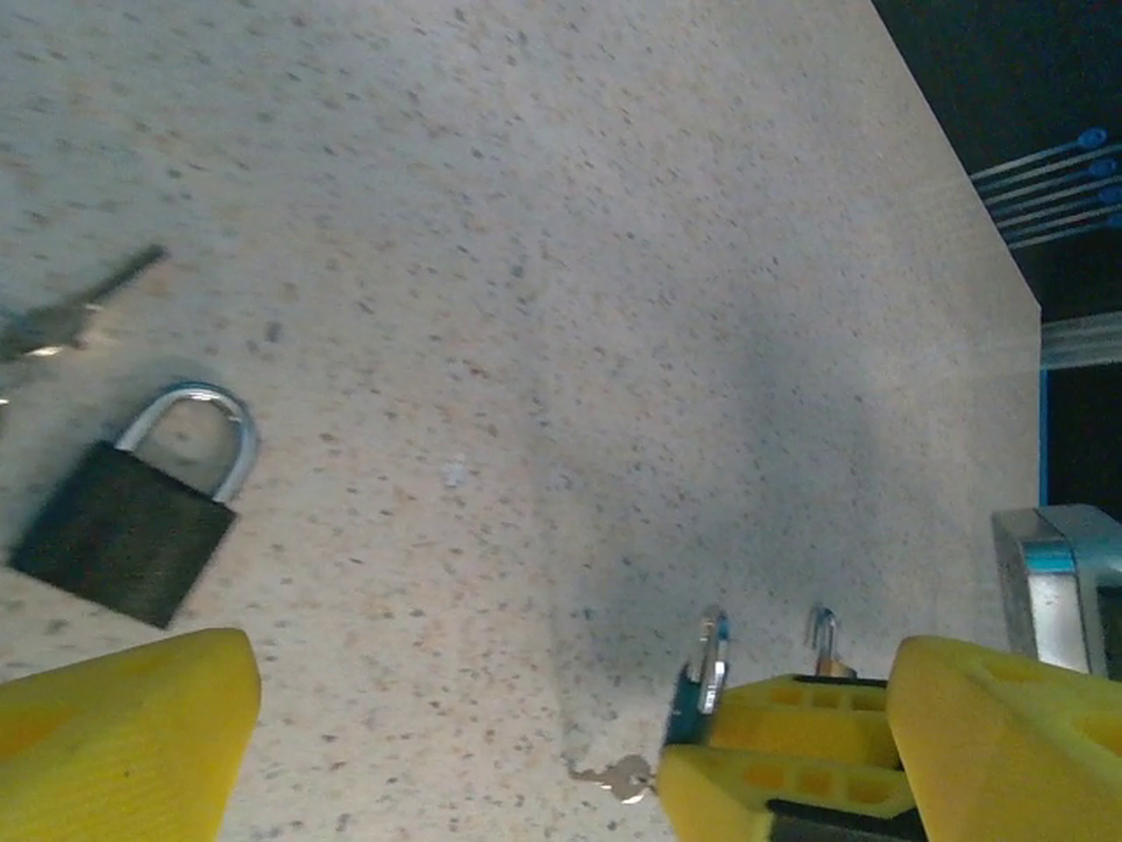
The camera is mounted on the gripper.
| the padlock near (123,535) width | 3 centimeters |
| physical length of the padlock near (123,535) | 5 centimeters |
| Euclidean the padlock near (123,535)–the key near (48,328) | 5 centimeters |
